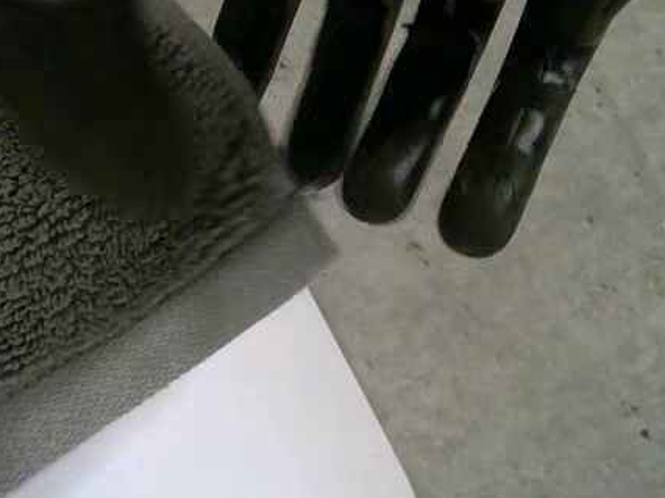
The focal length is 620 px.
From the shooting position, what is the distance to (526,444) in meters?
0.570

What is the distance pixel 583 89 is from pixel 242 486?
0.397 metres

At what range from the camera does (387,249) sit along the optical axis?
56.7cm

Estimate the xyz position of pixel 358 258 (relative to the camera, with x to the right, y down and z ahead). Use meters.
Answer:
(0.023, 0.008, 0.575)

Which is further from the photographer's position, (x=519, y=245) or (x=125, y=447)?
(x=519, y=245)

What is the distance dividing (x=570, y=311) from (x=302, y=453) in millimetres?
267

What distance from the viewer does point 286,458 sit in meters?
0.401

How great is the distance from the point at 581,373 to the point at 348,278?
8.57 inches

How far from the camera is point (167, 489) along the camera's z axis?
0.931 ft

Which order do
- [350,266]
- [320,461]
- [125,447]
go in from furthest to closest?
[350,266] → [320,461] → [125,447]

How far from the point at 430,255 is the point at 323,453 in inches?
7.94

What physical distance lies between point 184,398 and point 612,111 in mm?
399

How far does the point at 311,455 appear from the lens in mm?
435

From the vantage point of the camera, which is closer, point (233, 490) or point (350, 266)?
point (233, 490)

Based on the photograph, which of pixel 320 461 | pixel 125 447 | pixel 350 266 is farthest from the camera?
pixel 350 266

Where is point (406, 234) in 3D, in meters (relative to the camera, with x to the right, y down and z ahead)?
(0.066, -0.013, 0.560)

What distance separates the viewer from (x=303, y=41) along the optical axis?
0.549 meters

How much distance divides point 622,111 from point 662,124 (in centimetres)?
3.1

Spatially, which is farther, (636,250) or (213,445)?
(636,250)

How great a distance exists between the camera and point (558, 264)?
0.536 m

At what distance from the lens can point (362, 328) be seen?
0.586 metres

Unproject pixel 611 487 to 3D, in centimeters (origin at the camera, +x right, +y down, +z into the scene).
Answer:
(24.4, 21.0, 55.8)

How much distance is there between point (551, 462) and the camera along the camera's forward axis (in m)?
0.567
